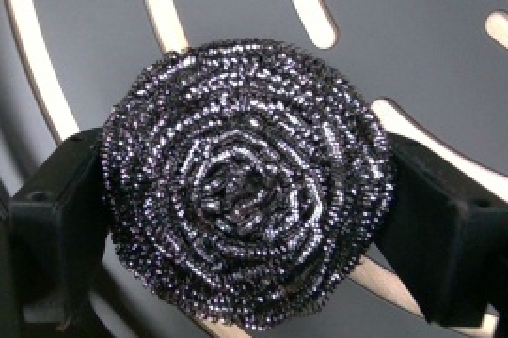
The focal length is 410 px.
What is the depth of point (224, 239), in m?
0.07
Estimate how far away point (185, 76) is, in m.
0.07
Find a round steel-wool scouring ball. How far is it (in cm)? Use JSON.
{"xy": [245, 154], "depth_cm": 6.8}
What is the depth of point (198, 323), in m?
0.13
